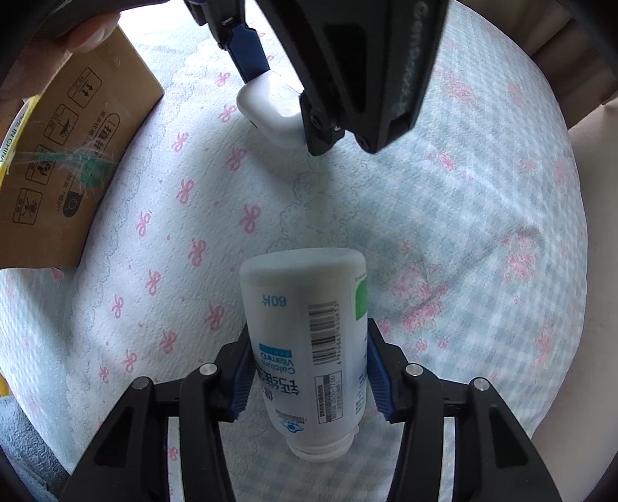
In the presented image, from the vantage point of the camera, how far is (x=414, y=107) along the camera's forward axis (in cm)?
6.6

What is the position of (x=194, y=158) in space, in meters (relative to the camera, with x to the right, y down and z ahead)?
(-0.073, -0.060, 0.132)

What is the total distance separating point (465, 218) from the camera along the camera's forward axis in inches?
5.29

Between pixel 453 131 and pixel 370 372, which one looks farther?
pixel 453 131

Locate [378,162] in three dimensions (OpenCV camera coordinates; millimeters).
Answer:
(43, -55, 136)

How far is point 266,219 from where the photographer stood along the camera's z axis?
13.2 centimetres

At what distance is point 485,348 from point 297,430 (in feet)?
0.456

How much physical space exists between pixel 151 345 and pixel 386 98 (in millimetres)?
173

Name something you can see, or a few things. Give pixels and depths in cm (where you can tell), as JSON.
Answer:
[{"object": "cardboard box", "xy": [72, 161]}, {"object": "white supplement bottle", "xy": [306, 348], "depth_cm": 7.7}]

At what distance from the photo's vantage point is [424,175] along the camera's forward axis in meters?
0.137

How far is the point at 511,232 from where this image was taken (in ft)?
0.443

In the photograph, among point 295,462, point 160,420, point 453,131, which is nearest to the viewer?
point 160,420

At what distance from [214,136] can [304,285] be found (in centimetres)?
12.0

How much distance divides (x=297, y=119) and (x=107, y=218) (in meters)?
0.147

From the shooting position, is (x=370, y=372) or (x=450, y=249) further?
(x=450, y=249)

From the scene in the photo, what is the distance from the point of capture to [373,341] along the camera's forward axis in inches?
3.72

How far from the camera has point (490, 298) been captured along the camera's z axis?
0.423ft

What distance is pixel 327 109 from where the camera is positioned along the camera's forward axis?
0.076 meters
